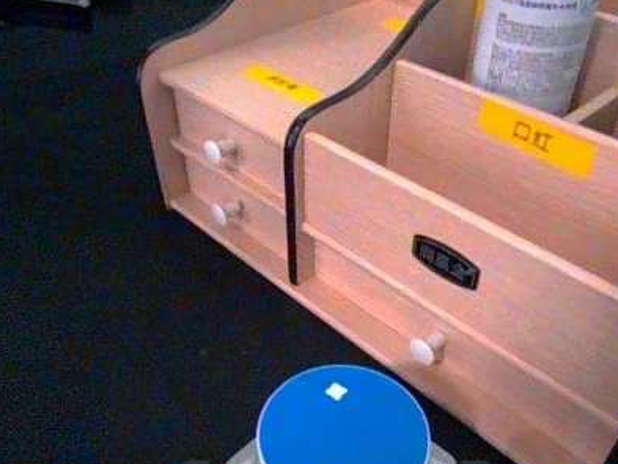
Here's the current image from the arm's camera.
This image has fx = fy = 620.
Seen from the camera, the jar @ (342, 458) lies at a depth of 7.0 inches.
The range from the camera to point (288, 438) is 7.3 inches.
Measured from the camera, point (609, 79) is 10.9 inches away.
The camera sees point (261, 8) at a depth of 14.1 inches.
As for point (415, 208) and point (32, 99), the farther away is point (32, 99).
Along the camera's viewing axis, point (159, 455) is 9.6 inches out.
